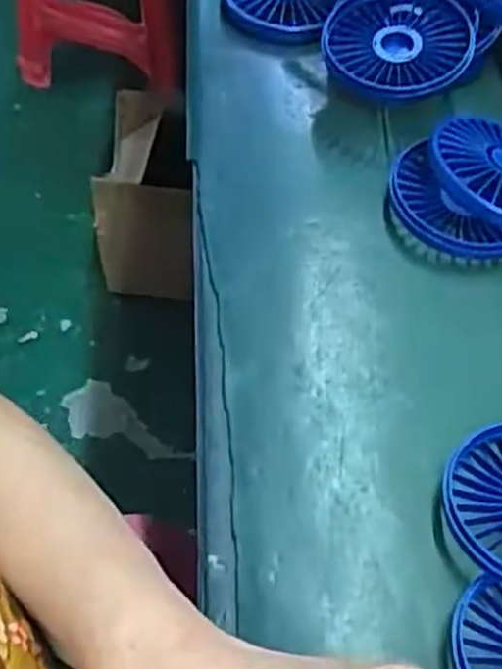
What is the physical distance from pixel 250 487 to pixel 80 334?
95.2 centimetres

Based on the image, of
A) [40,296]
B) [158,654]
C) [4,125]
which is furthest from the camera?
[4,125]

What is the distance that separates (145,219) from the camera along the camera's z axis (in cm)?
113.8

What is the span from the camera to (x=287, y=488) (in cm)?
35.1

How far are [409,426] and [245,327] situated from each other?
10.0 centimetres

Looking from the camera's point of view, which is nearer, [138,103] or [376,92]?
[376,92]

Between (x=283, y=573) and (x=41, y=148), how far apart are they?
1249mm

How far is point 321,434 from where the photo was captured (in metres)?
0.367

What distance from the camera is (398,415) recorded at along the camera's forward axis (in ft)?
1.232

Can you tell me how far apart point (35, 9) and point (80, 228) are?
0.367m

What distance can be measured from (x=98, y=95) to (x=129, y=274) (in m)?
0.386

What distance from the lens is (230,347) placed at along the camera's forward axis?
0.397 m

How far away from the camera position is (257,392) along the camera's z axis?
384 millimetres

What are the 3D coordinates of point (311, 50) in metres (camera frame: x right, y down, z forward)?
(0.040, -0.184, 0.522)

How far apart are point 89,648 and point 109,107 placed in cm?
130.4

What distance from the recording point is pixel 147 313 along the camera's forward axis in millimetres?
1276

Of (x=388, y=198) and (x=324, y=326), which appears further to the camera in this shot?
(x=388, y=198)

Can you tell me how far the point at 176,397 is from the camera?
1187 mm

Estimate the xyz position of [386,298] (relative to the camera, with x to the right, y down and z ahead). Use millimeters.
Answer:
(74, -19, 419)

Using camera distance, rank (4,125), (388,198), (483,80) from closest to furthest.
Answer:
(388,198)
(483,80)
(4,125)

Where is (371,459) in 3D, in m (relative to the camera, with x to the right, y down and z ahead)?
(0.057, 0.060, 0.359)

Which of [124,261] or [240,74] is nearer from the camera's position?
[240,74]

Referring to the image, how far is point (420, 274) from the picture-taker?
0.429m
